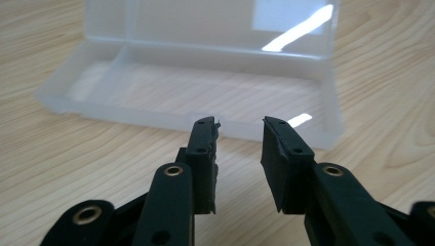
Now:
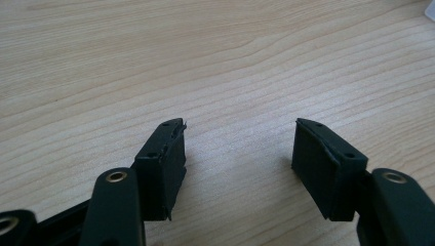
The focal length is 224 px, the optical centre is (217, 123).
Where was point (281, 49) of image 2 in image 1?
[135, 132]
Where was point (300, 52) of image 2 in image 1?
[152, 132]
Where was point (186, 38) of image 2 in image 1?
[45, 137]
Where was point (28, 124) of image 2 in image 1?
out of view
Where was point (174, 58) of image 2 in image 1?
[30, 163]
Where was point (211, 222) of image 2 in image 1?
out of view
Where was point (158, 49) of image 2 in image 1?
[14, 155]
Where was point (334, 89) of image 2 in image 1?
hidden
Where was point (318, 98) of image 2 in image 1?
hidden
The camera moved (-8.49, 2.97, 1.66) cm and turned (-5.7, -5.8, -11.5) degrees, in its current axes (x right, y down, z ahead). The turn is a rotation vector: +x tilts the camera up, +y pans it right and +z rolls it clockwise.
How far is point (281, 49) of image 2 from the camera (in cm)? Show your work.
Match in image 1: (135, 132)
Lens distortion: small
Corrected for the turn = (135, 132) rotated by (5.7, 5.8, 11.5) degrees = (162, 96)
Parallax in x = 162 − 281 = -119 px
Pixels from centre = 162 − 217 = -55 px
Depth = (focal length × move right − pixels from centre × move ahead) ÷ parallax = (224 × (-8.49) − (-55) × 1.66) ÷ (-119) = (-1901.76 − (-91.3)) ÷ (-119) = -1810.46 ÷ (-119) = 15.2 cm
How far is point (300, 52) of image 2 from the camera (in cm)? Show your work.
Match in image 1: (152, 132)
Lens distortion: small
Corrected for the turn = (152, 132) rotated by (5.7, 5.8, 11.5) degrees = (177, 99)
Parallax in x = 177 − 300 = -123 px
Pixels from centre = 177 − 217 = -40 px
Depth = (focal length × move right − pixels from centre × move ahead) ÷ parallax = (224 × (-8.49) − (-40) × 1.66) ÷ (-123) = (-1901.76 − (-66.4)) ÷ (-123) = -1835.36 ÷ (-123) = 14.9 cm
